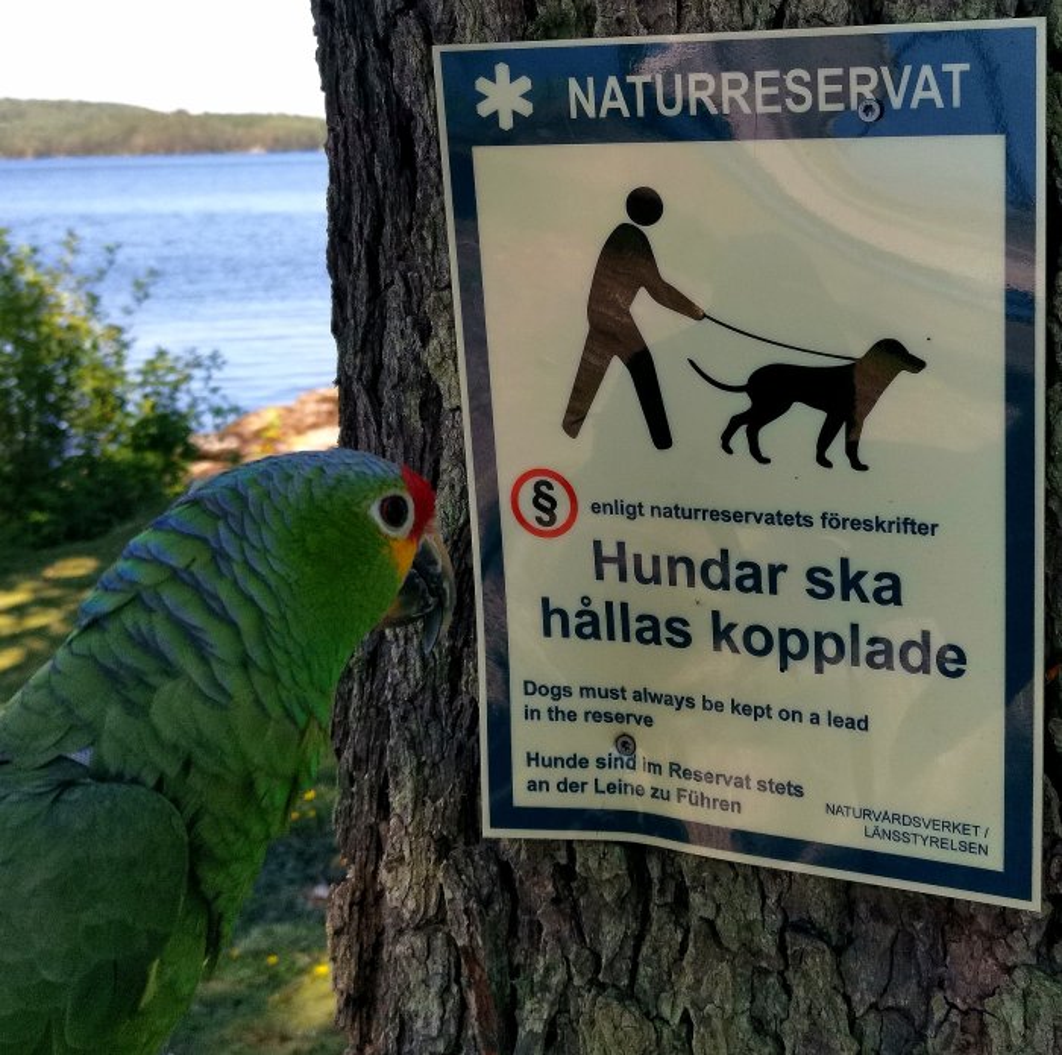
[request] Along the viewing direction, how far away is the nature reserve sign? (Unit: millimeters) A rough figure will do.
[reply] 632 mm
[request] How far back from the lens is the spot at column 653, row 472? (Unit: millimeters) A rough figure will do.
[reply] 651 mm
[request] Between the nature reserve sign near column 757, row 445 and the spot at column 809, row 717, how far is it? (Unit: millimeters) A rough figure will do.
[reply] 100 mm
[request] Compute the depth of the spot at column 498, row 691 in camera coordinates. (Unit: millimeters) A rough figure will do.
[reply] 693 mm
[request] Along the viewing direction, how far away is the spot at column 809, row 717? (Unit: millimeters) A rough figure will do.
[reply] 647 mm
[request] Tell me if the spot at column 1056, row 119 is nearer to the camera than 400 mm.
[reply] No
